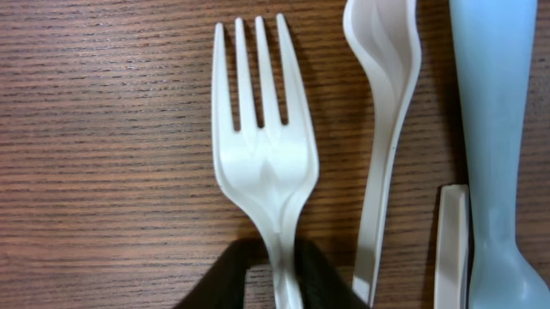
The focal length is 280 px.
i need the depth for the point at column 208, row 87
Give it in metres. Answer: 0.086 m
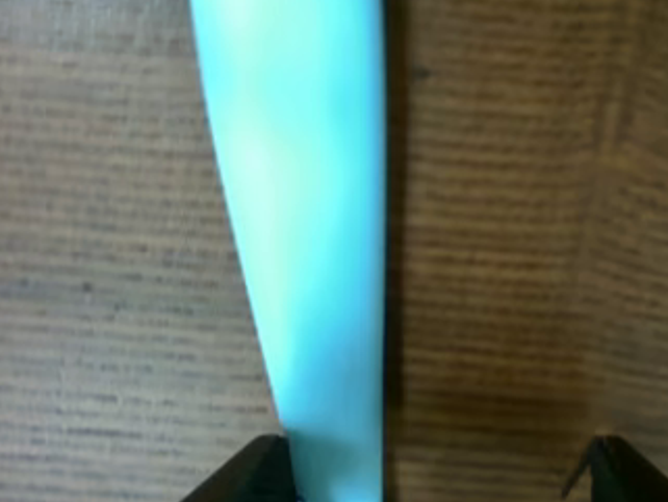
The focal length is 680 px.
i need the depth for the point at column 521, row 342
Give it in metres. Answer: 0.096 m
